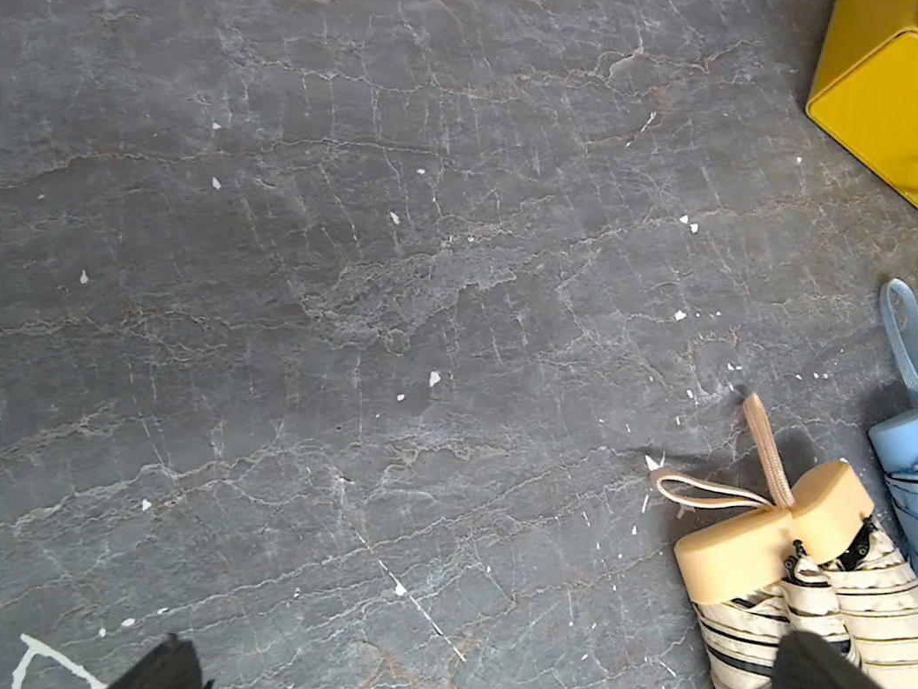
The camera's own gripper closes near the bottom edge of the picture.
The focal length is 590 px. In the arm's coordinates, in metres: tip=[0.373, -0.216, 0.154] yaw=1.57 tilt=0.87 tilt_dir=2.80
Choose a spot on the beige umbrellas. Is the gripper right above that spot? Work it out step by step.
Beige umbrellas: pixel (906, 643)
Where the gripper would land: (350, 615)
Offset right in the image ≈ 0.233 m
Offset up in the image ≈ -0.016 m
Image right, in the arm's axes = (cos(yaw), sin(yaw)) = (cos(1.57), sin(1.57)) = (0.001, 1.000)
Image up, in the arm's axes = (-sin(yaw), cos(yaw)) = (-1.000, 0.001)
Move = offset right · image right + offset up · image up = 0.233 · (0.001, 1.000) + (-0.016) · (-1.000, 0.001) = (0.016, 0.233) m
New position = tip + move = (0.373, -0.216) + (0.016, 0.233) = (0.389, 0.017) m
Distance to move = √(0.016² + 0.233²) = 0.234 m
Lined up (within 0.02 m)? 0.234 ≥ 0.02, so no
